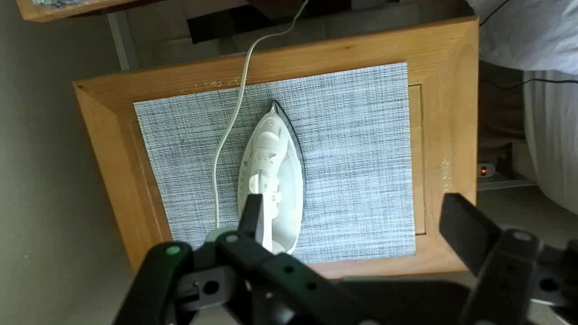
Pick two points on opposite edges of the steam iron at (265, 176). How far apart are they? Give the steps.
Real size ≈ 10.6 cm
Edge pixels: (238, 175), (303, 178)
Size in the image = √((303 − 238)² + (178 − 175)²) = 65 px
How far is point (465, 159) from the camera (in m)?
0.53
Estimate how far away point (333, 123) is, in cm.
53.7
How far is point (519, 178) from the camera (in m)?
0.95
